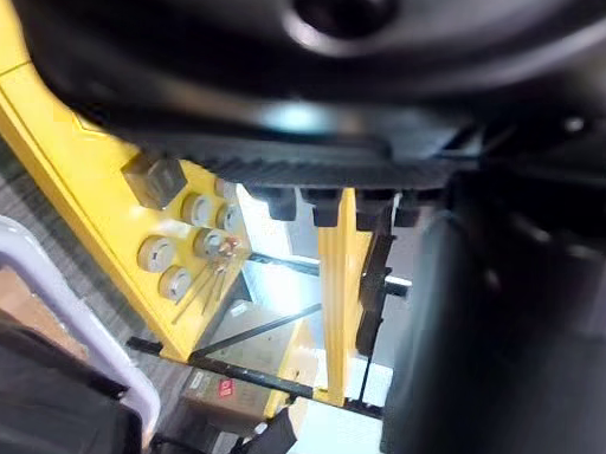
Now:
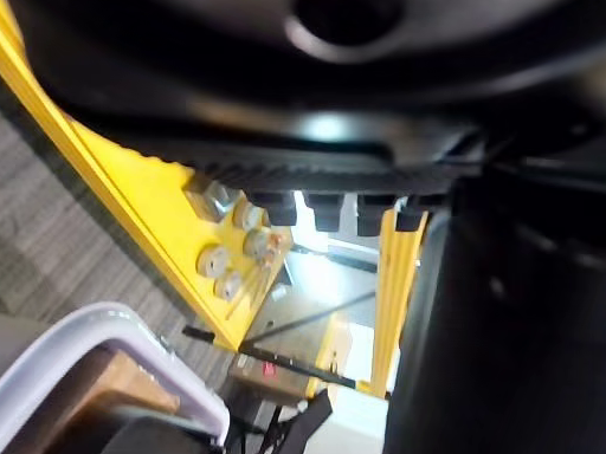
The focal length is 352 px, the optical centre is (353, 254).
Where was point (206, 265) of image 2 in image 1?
[148, 256]
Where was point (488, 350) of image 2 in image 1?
on the gripper
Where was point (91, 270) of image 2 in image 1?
hidden
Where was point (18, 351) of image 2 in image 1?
out of view
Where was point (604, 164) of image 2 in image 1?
on the gripper
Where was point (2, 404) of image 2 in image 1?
out of view
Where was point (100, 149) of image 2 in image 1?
[29, 108]
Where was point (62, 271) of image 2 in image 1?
out of view
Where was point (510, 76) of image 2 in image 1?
moved
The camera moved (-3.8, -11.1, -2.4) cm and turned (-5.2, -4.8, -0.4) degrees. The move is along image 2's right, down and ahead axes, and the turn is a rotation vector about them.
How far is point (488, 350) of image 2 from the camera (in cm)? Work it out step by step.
In image 1: it moves with the camera, so can't triangulate
Depth by eye ≈ 5.2 cm
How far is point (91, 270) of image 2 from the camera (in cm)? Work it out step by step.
In image 1: hidden, so can't triangulate
Depth by eye ≈ 96.2 cm
